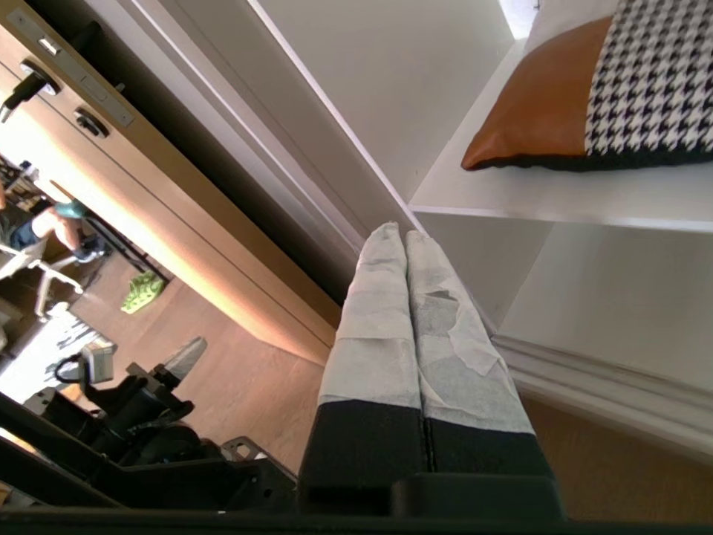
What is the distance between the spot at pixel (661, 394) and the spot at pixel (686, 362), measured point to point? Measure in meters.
About 0.085 m apart.
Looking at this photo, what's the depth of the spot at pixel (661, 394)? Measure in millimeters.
It's 912 mm away.
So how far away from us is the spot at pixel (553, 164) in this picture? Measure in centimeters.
69.3 cm.
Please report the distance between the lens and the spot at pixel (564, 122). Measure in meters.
It's about 0.644 m away.
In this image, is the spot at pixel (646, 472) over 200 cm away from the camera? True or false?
False
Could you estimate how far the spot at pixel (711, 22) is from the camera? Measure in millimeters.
I'd estimate 563 mm.
